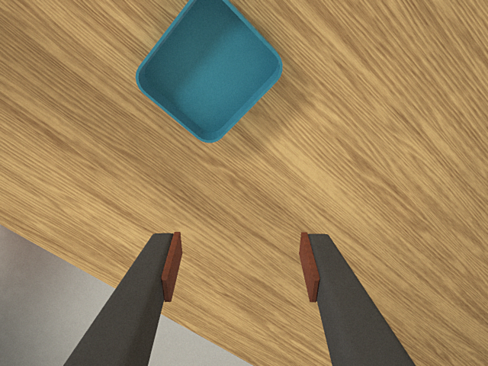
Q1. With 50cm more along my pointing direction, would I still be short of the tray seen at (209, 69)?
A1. no

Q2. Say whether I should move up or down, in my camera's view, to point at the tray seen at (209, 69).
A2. up

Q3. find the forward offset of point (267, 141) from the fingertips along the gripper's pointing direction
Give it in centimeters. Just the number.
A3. 21.6

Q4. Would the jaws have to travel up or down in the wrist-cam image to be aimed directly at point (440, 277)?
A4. down

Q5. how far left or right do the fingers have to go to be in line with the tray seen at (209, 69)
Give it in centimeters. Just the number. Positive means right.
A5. -2.8

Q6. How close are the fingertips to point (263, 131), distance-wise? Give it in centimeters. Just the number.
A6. 22.0

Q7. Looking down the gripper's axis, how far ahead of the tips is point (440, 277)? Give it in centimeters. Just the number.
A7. 21.7

